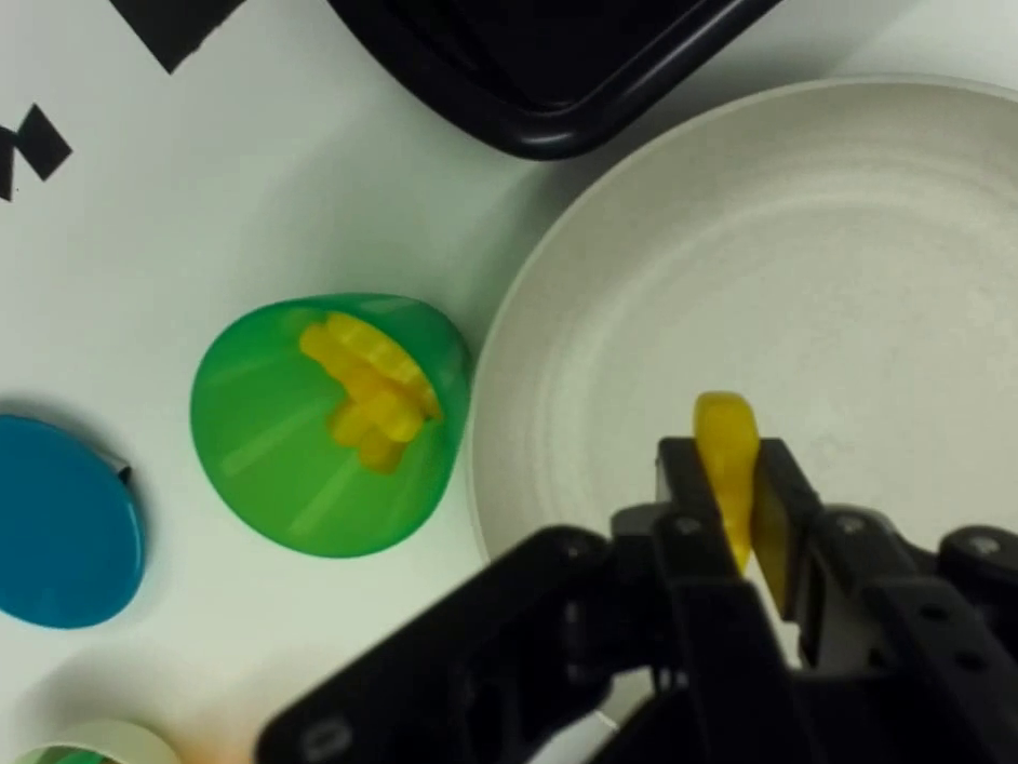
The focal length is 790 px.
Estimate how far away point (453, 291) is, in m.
0.291
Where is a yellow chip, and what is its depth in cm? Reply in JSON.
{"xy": [726, 420], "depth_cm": 16.8}
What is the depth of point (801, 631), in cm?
13.5
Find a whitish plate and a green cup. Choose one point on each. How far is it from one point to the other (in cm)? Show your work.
Whitish plate: pixel (902, 313), depth ~ 26.9 cm
Green cup: pixel (254, 464), depth ~ 25.0 cm
Difference in the image plane ~ 21.8 cm
Depth difference = 26.9 - 25.0 = 1.9 cm
Distance = sqrt(difference in the image plane**2 + depth difference**2) = sqrt(21.8**2 + 1.9**2) = 21.9 cm
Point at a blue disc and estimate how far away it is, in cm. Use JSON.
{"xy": [35, 523], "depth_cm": 33.2}
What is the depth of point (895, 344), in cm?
27.3
